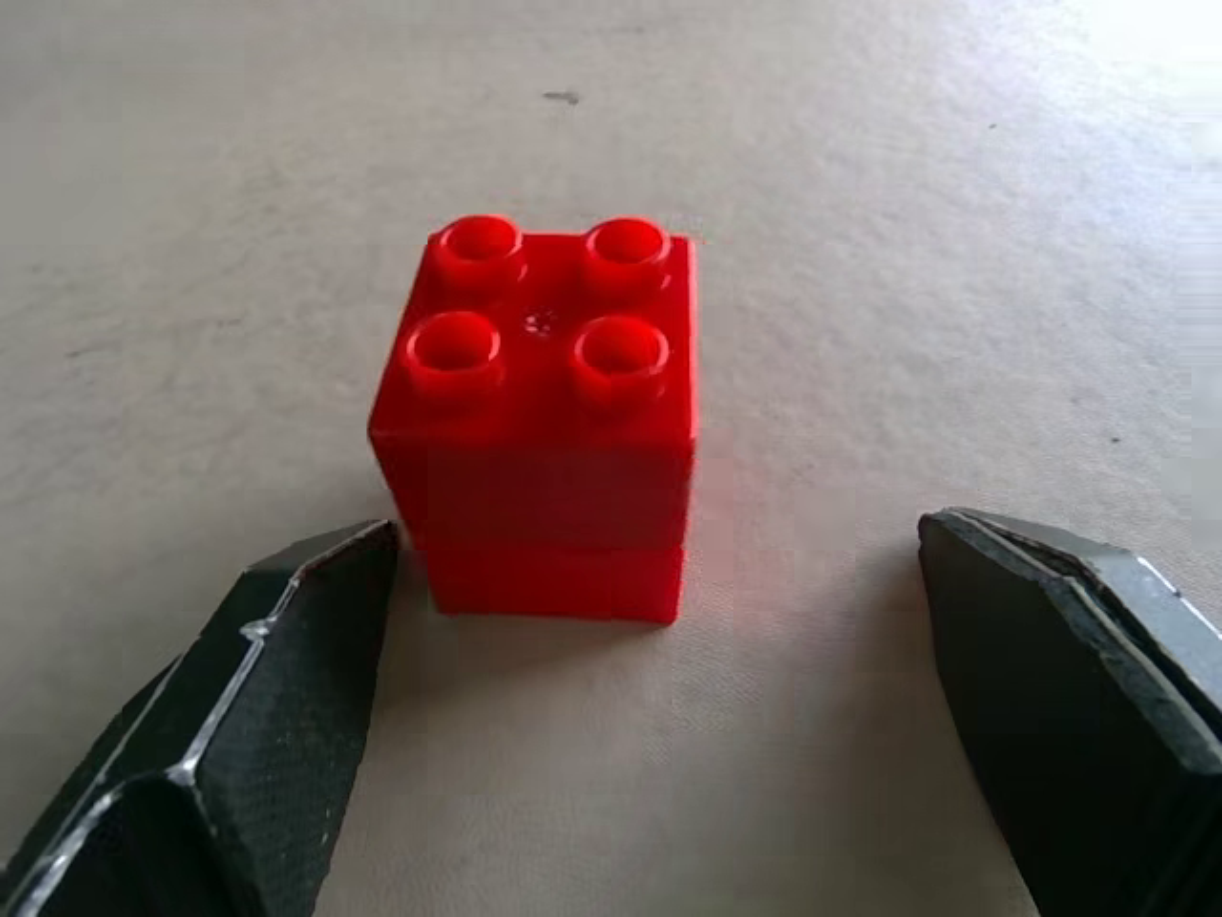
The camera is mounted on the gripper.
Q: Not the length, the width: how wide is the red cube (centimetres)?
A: 3.2 cm
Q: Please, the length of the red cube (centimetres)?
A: 4.6 cm
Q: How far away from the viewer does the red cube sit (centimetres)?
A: 7.4 cm
